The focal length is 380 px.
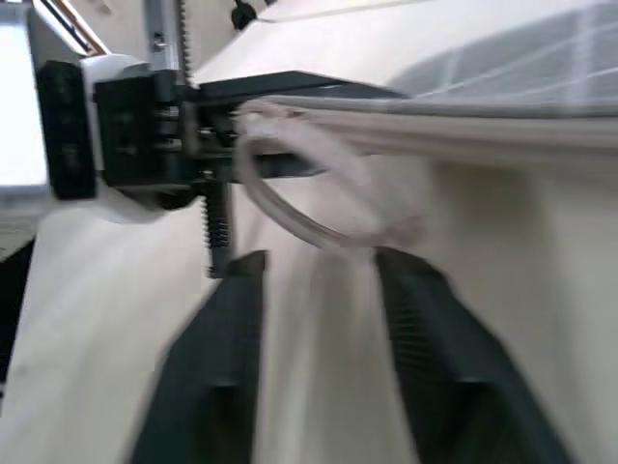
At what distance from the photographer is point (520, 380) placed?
2.41 inches

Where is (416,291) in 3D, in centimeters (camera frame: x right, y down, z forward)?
(2.2, 1.1, 7.3)

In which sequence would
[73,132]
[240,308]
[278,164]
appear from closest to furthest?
[240,308]
[73,132]
[278,164]

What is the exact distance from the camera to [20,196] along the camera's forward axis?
9.7cm

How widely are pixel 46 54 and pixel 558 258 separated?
0.16m

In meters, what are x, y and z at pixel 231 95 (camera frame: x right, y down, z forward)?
(-0.023, -0.043, 0.120)

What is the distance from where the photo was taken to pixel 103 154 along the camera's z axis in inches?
4.30

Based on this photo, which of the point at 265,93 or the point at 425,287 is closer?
the point at 425,287

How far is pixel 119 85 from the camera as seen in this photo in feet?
0.35

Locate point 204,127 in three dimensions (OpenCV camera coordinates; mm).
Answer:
(-33, -35, 127)

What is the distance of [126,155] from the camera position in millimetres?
110

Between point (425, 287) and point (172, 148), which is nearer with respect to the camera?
point (425, 287)

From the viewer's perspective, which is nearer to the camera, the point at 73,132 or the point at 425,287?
the point at 425,287

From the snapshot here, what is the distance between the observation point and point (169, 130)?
11.1 cm

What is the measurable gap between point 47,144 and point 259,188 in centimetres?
5.5

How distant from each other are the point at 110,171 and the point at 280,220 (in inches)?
2.03

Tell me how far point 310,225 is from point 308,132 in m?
0.03

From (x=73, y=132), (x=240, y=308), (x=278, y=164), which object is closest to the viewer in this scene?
(x=240, y=308)

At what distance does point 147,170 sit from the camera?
4.41 inches

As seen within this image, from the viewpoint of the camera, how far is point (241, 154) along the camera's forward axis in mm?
114

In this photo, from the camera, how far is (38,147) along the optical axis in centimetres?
9.4

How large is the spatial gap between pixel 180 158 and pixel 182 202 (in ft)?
0.09
